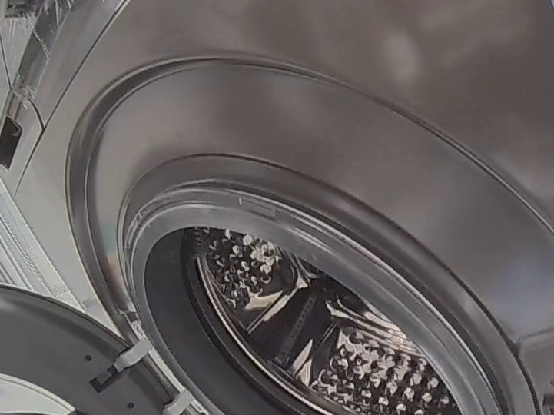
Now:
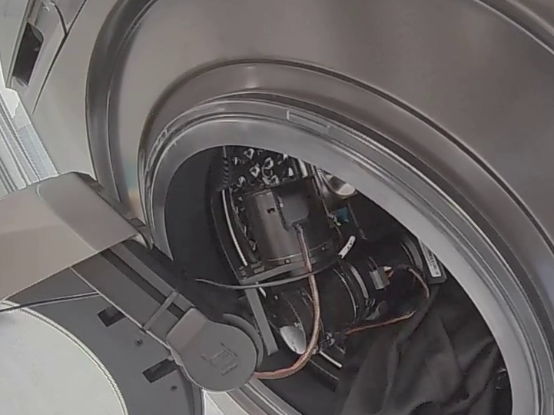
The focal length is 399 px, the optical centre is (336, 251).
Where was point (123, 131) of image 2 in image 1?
[101, 214]
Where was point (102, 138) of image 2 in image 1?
[83, 222]
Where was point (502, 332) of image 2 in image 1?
[445, 371]
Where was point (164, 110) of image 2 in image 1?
[136, 196]
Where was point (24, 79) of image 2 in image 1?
[5, 163]
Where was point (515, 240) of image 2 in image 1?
[440, 291]
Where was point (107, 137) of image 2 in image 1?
[87, 220]
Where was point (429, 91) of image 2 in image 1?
[350, 177]
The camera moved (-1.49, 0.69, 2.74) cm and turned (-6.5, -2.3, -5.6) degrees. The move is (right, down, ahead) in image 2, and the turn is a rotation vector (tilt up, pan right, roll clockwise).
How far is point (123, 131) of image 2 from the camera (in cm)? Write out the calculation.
Match in image 1: (101, 214)
Lens distortion: too large to triangulate
Depth ≈ 25.7 cm
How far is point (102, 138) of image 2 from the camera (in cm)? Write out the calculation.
Match in image 1: (83, 222)
Lens distortion: too large to triangulate
Depth ≈ 27.8 cm
